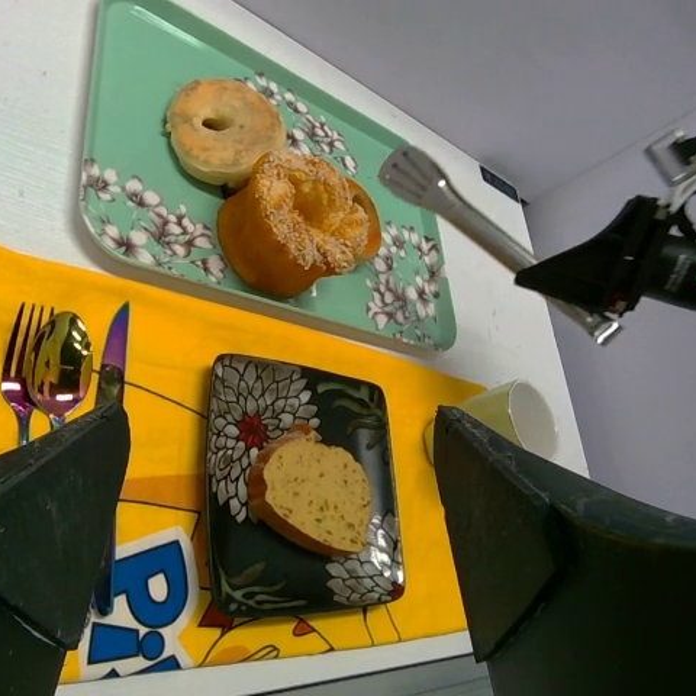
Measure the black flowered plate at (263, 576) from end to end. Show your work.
True size ≈ 19.4 cm
Edge pixels: (298, 365), (308, 612)
Size in pixels = √((308 - 298)² + (612 - 365)²) = 247 px
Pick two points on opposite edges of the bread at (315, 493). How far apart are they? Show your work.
True size ≈ 8.7 cm
Edge pixels: (289, 540), (341, 448)
Size in pixels = √((341 - 289)² + (540 - 448)²) = 106 px
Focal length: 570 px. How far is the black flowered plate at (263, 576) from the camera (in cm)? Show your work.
Distance = focal length · true size / size in pixels = 570 · 19.4 / 247 = 44.8 cm
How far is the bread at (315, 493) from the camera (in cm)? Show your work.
Distance = focal length · true size / size in pixels = 570 · 8.7 / 106 = 46.8 cm
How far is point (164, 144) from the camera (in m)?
0.510
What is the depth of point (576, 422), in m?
0.879
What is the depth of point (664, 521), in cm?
7.4
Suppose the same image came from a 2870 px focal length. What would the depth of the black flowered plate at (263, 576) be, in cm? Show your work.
Distance = focal length · true size / size in pixels = 2870 · 19.4 / 247 = 225.4 cm
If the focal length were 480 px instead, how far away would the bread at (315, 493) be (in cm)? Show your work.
Distance = focal length · true size / size in pixels = 480 · 8.7 / 106 = 39.4 cm
